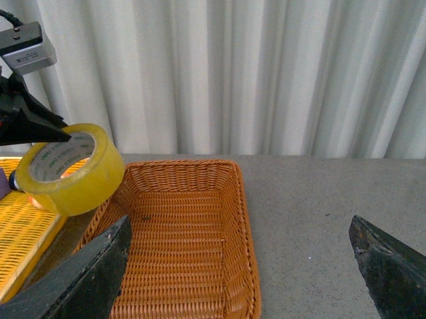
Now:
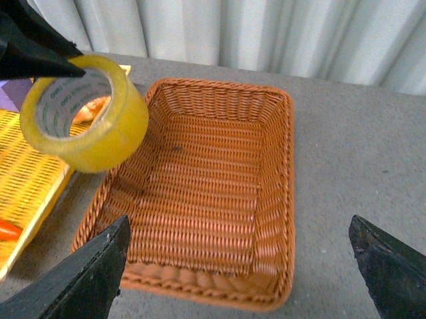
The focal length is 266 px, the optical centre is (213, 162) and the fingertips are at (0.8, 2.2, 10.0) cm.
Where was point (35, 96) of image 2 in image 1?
[29, 159]
